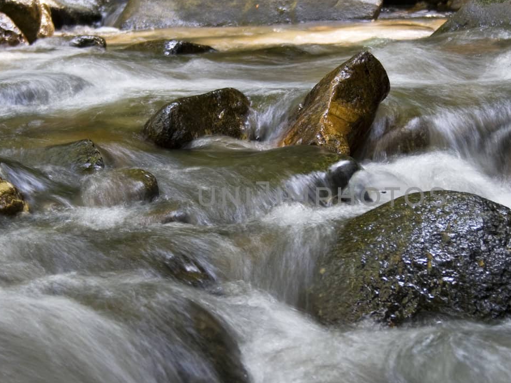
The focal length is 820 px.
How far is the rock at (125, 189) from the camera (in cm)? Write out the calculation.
Opposite edges: (81, 191), (158, 182)
Actual span ~ 36.6 cm
Span in pixels = sqrt((158 - 81)**2 + (191 - 182)**2) = 78 px
Depth = focal length * actual span / span in pixels = 820 * 36.6 / 78 = 384.8 cm
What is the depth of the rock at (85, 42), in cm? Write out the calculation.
Opposite edges: (69, 41), (106, 42)
Actual span ~ 35.9 cm
Span in pixels = sqrt((106 - 69)**2 + (42 - 41)**2) = 37 px
Depth = focal length * actual span / span in pixels = 820 * 35.9 / 37 = 795.6 cm
